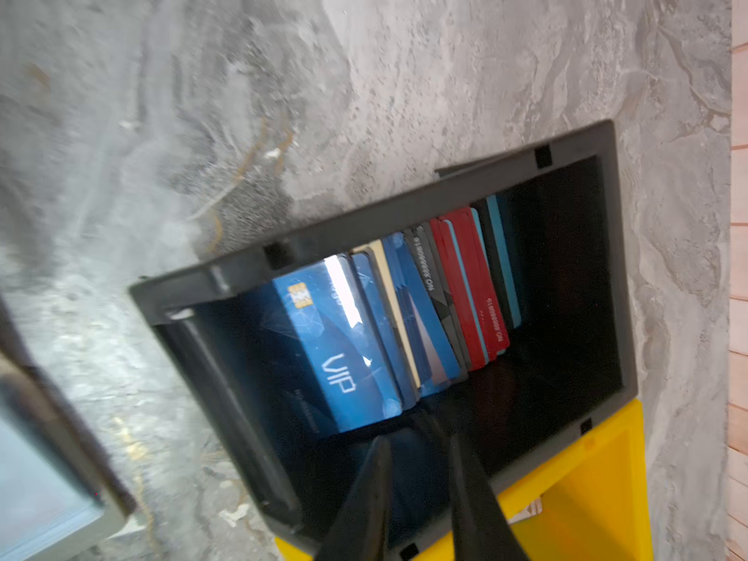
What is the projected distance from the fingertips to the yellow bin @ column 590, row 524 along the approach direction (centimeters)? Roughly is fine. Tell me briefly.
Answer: 5 cm.
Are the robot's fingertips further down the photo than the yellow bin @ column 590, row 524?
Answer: No.
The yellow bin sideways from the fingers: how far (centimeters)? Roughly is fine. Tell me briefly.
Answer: Should be 11 cm right.
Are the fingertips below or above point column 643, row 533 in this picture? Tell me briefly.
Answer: The fingertips appear above point column 643, row 533 in the picture.
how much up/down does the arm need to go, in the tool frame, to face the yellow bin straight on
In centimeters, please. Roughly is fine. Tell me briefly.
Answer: Should be 14 cm down.
